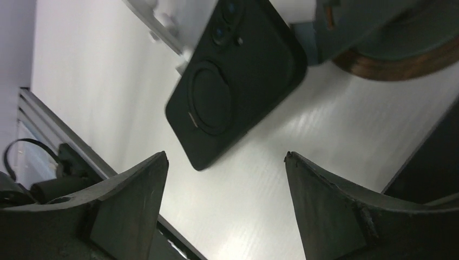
Is the separation between the black phone and the tool tip below 3.6 inches? -> yes
